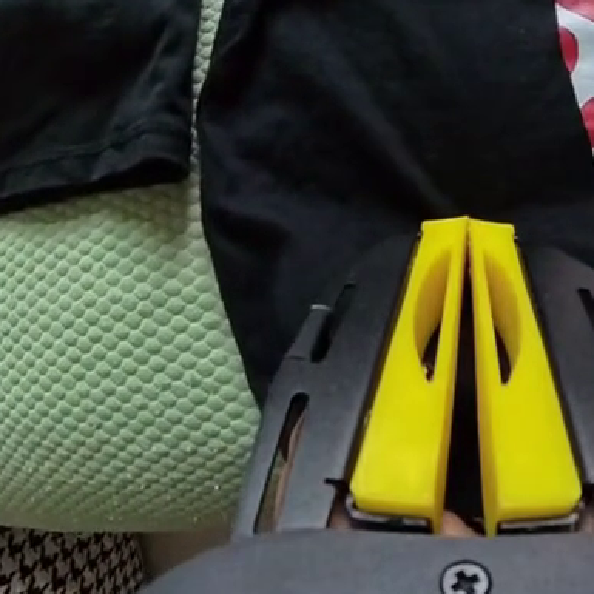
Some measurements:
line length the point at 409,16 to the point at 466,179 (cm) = 8.5
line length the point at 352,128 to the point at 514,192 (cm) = 7.4
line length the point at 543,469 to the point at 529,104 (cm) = 15.7
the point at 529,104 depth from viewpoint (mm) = 153
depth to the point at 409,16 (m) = 0.170
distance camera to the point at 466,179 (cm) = 16.3
